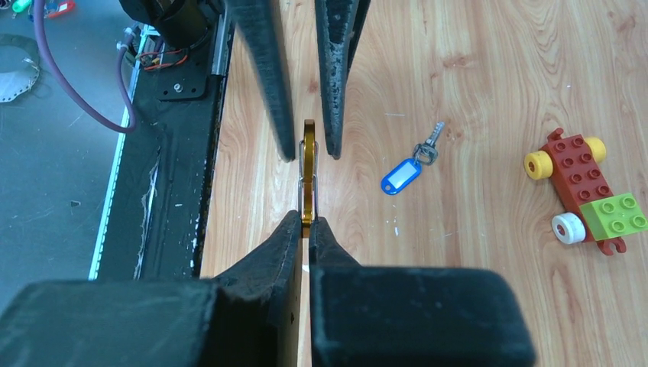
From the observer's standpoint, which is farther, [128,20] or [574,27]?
[128,20]

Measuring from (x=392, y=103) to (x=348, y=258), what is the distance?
31.3cm

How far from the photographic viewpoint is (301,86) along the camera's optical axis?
0.404 m

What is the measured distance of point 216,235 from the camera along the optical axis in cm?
36.8

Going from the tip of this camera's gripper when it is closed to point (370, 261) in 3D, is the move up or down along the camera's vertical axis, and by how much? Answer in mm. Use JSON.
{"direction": "down", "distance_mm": 63}

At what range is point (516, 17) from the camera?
1.254 ft

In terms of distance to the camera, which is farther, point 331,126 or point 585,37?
point 585,37

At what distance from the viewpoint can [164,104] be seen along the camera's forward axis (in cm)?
42.8

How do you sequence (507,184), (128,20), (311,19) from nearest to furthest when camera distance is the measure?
(507,184) → (311,19) → (128,20)

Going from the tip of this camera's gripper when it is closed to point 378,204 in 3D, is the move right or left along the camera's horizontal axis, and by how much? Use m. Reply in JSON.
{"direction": "right", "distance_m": 0.067}

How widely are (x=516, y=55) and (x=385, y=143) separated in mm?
181

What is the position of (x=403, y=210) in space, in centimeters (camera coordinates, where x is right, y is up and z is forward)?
(8.6, -3.0, 34.2)

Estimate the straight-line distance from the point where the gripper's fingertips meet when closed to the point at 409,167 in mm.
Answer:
228

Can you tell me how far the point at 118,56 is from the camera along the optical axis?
0.459 m

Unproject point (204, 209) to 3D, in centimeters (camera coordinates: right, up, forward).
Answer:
(-13.6, -3.2, 38.3)

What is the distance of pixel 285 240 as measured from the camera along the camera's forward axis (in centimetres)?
11.1

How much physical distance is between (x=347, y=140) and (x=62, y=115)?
0.402 metres

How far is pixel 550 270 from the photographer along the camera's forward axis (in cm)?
30.4

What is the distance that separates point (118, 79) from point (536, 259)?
21.61 inches

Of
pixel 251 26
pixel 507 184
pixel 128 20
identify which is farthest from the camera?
pixel 128 20

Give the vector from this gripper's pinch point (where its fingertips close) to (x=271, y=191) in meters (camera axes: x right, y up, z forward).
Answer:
(-0.050, 0.007, 0.223)

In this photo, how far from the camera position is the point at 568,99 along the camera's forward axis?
13.59 inches

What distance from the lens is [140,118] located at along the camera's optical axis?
428 millimetres

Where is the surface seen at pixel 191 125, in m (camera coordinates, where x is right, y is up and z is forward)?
(-0.163, 0.071, 0.413)

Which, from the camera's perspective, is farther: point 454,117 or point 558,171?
point 454,117

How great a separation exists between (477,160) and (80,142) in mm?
496

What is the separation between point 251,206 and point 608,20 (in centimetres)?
45.0
